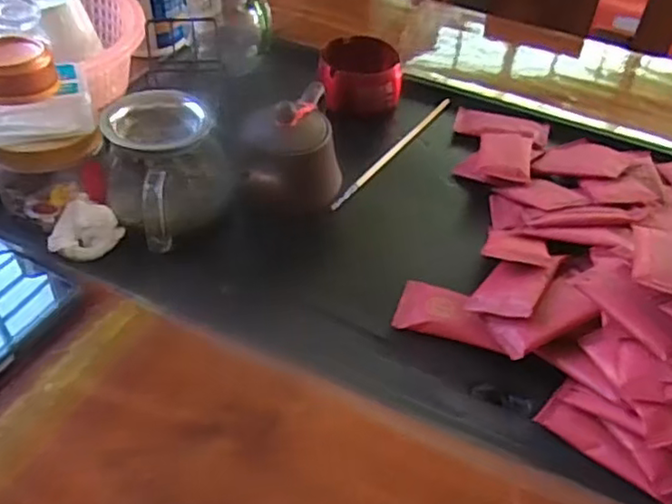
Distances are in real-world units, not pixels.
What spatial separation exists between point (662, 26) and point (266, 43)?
633 millimetres

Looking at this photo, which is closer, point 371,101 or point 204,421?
point 204,421

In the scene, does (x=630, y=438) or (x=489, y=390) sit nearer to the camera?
(x=630, y=438)

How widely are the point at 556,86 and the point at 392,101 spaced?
0.180m

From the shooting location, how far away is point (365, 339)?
48.0cm

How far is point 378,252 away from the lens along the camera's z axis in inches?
22.26

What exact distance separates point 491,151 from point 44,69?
376 mm

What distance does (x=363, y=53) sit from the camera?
67.1 cm

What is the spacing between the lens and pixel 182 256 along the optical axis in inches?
20.32

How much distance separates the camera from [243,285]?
1.676 ft

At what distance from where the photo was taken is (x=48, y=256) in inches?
19.39

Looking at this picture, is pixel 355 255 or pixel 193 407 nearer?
pixel 193 407

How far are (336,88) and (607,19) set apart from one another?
4.732ft

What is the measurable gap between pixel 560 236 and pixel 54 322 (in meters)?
0.370

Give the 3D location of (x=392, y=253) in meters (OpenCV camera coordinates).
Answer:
(0.049, 0.001, 0.564)

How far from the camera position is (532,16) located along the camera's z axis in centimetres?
101.5

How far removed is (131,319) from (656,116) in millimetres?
561

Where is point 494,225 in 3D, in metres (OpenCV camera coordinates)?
(0.136, -0.023, 0.552)

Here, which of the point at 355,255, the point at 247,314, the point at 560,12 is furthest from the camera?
the point at 560,12

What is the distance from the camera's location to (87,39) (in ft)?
1.921

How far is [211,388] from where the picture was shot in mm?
417

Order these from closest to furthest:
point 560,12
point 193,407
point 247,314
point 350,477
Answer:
point 350,477 → point 193,407 → point 247,314 → point 560,12

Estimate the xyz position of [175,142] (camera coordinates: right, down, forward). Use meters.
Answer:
(-0.123, -0.084, 0.504)
